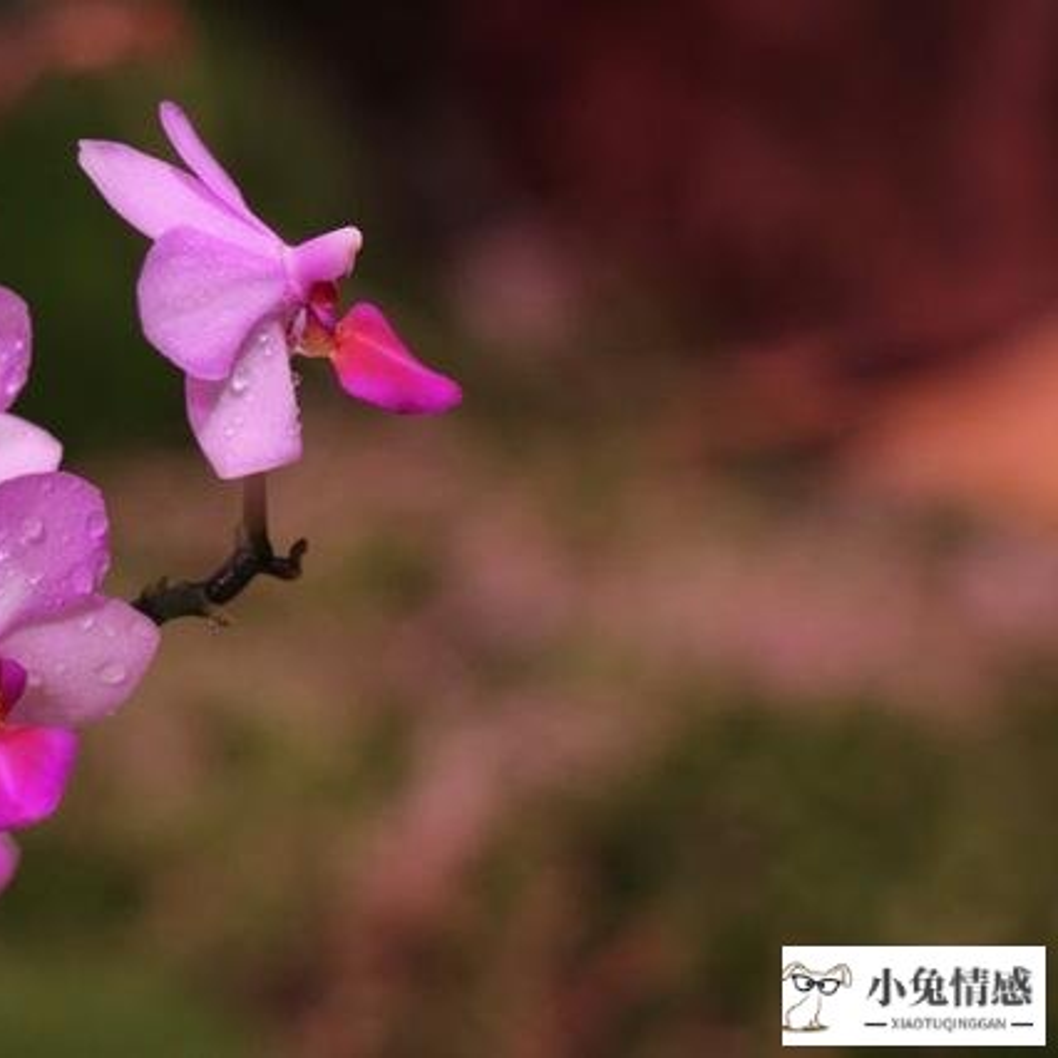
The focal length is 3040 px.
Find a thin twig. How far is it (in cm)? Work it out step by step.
Position in the image: (232, 569)
Endpoints: (155, 622), (304, 540)
Apparent size = √((304 − 155)² + (622 − 540)²) = 170 px
Real size ≈ 2.1 cm
Depth = focal length × real size / apparent size = 3040 × 2.1 / 170 = 37.6 cm
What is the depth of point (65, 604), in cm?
35.9
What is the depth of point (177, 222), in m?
0.37
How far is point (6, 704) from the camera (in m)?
0.36
